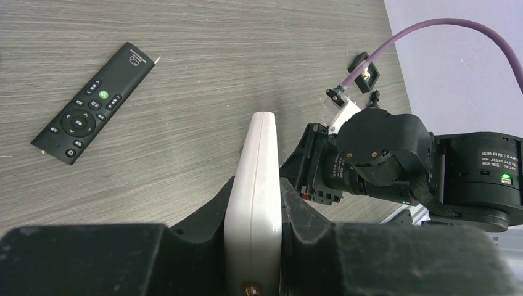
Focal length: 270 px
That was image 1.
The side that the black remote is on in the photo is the left.
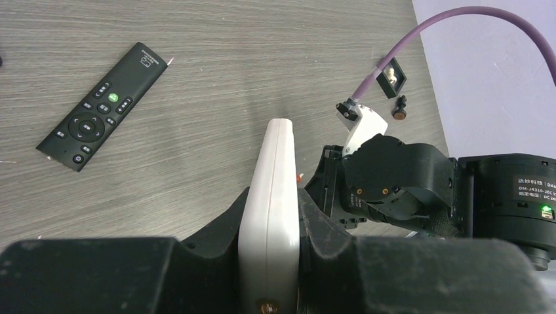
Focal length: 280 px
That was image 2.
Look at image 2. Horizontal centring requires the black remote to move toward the right.
